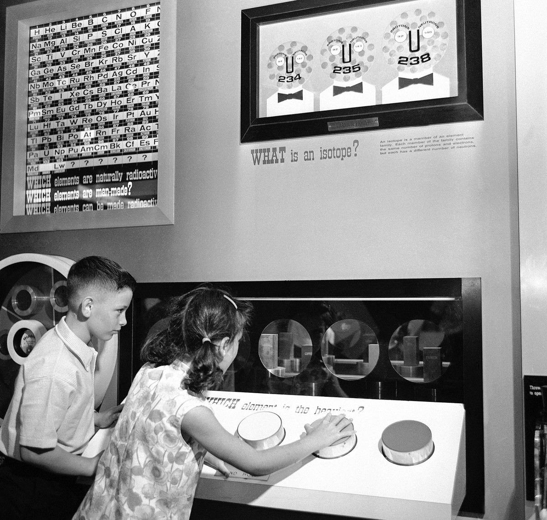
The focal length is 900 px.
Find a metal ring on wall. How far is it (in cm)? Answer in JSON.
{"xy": [24, 339], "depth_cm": 304.4}
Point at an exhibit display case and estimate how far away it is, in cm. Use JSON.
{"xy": [356, 379], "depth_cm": 269.6}
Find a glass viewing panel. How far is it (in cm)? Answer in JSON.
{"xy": [349, 344], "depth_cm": 271.9}
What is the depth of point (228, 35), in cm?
291.2
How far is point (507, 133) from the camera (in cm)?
258.3
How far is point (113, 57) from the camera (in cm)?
304.5
